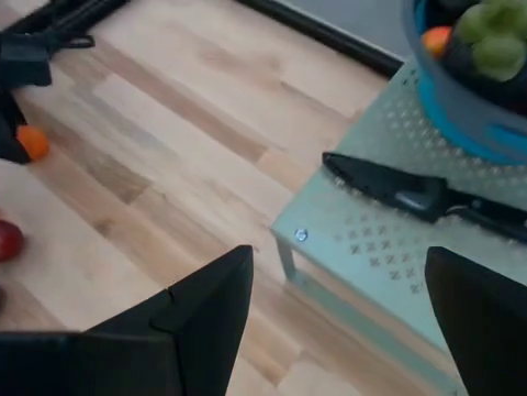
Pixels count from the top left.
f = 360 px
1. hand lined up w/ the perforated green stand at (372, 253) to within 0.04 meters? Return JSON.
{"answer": false}
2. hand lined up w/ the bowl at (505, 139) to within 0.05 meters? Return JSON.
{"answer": false}
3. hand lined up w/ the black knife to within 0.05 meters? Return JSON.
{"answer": false}
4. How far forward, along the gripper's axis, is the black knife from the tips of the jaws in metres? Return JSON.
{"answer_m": 0.142}
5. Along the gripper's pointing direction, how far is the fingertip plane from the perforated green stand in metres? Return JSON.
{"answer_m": 0.129}
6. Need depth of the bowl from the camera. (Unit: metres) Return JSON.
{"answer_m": 0.199}
